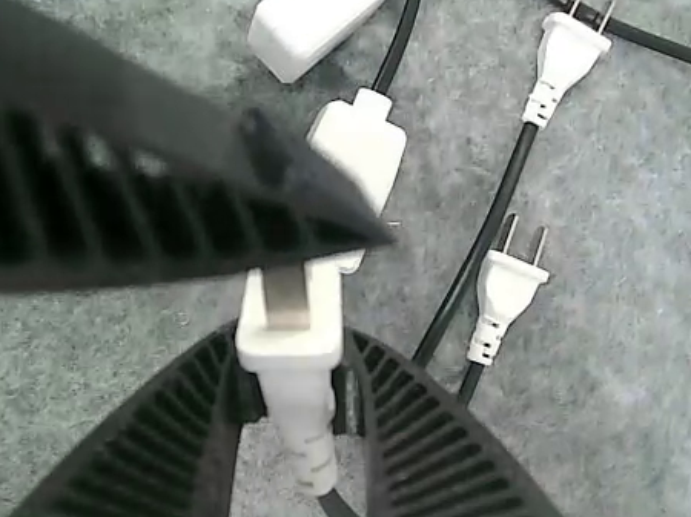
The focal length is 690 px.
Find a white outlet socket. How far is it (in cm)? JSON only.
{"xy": [358, 152], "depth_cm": 21.1}
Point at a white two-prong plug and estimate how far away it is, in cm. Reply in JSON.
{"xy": [290, 324], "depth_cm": 10.5}
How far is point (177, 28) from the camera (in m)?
0.22
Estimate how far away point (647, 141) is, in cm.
26.1
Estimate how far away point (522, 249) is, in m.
0.25
